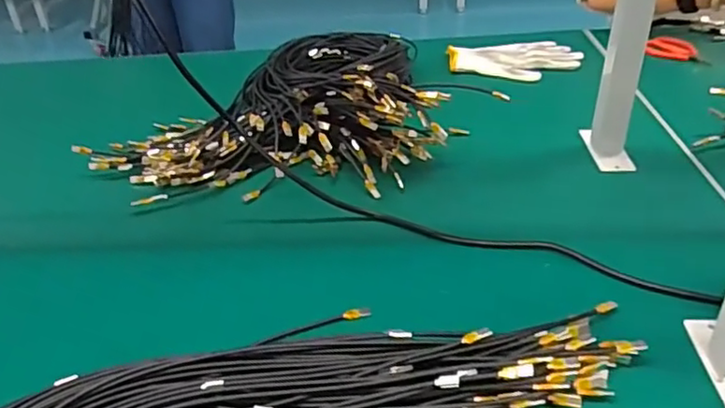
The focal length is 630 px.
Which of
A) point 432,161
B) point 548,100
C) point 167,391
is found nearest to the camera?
point 167,391

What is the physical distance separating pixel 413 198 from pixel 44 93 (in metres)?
0.93

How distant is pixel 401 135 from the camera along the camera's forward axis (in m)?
0.77

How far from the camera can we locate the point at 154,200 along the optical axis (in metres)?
0.72

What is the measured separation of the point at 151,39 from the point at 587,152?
4.685 ft

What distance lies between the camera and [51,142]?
1.27 m

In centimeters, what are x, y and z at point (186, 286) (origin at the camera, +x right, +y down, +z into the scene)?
(-22.2, 10.4, 78.4)

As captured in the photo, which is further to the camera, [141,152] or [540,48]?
[540,48]

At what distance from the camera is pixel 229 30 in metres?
2.11

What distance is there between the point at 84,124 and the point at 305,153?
774mm

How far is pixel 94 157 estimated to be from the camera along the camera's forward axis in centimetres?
78.6

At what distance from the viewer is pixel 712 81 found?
3.027 ft

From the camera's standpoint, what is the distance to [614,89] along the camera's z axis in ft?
2.33

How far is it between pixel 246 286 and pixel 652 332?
46.6 cm

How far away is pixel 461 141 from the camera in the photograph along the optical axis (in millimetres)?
801

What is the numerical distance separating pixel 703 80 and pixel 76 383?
90.8cm

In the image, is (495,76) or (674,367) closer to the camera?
(674,367)

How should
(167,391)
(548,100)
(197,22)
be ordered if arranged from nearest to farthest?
(167,391), (548,100), (197,22)

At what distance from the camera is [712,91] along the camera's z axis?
35.21 inches

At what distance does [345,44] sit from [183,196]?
1.381ft

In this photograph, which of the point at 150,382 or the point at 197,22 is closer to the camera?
the point at 150,382

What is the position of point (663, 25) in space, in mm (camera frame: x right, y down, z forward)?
(548, -326, 1165)

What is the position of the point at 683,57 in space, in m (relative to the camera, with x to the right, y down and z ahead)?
(0.502, -0.230, 1.003)
